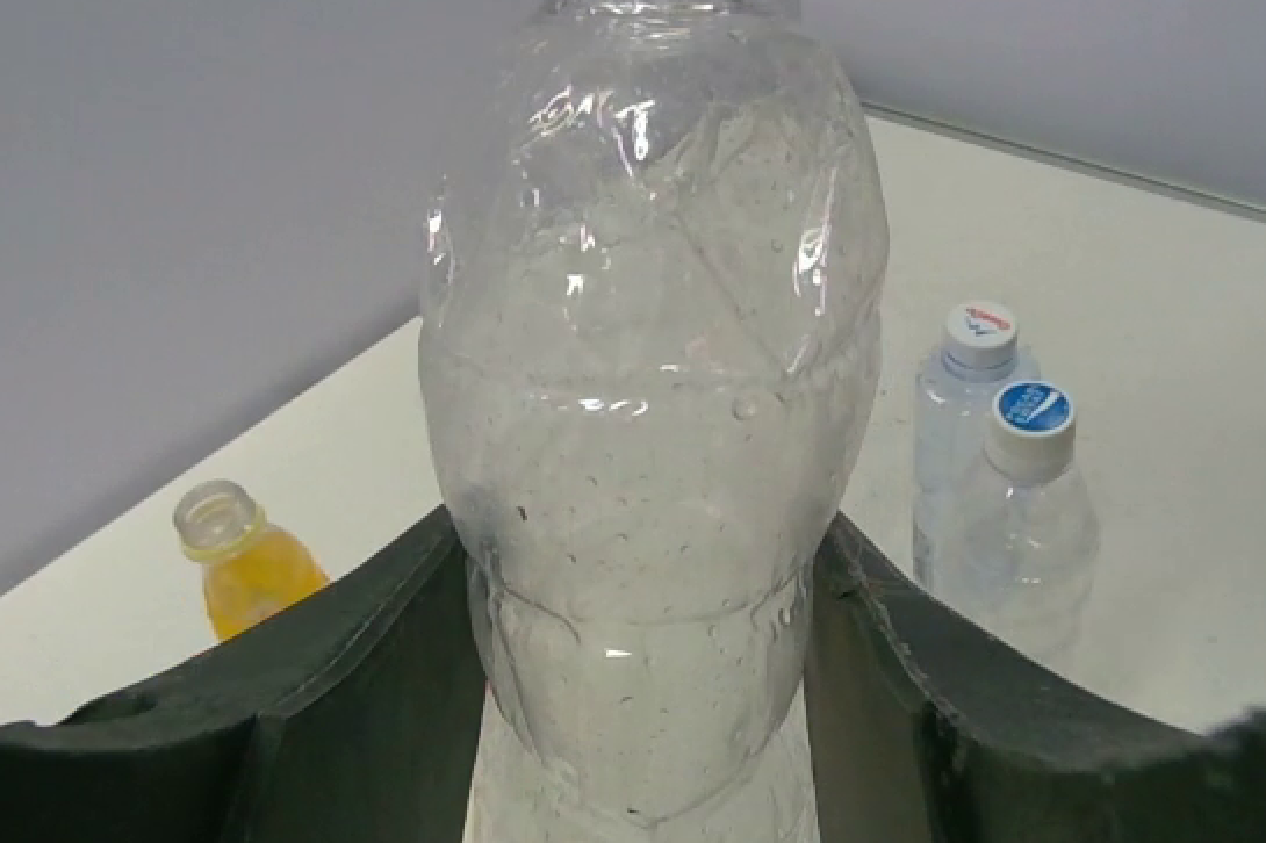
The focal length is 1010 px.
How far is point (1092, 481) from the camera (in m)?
0.598
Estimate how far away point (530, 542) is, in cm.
10.2
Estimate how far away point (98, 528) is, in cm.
70.3
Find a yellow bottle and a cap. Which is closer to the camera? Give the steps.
Yellow bottle: at (259, 572), depth ≈ 38.8 cm
Cap: at (1032, 428), depth ≈ 35.3 cm
Comparison: 35.3 < 38.8
Closer to the camera: cap
